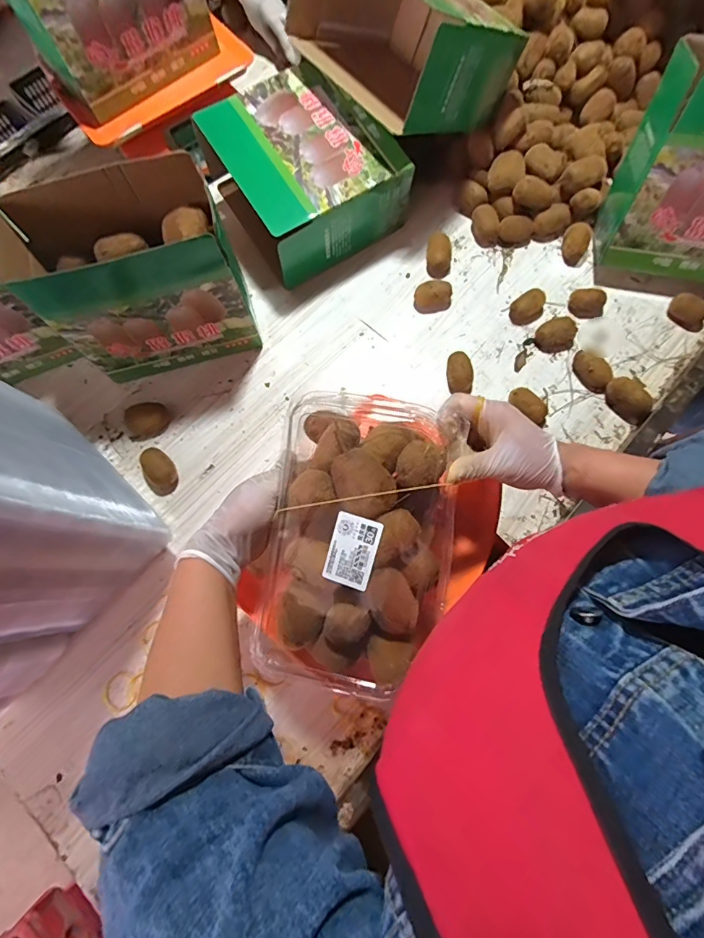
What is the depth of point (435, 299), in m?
0.68
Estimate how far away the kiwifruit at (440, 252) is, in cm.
72.2
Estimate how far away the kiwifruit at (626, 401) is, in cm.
63.5
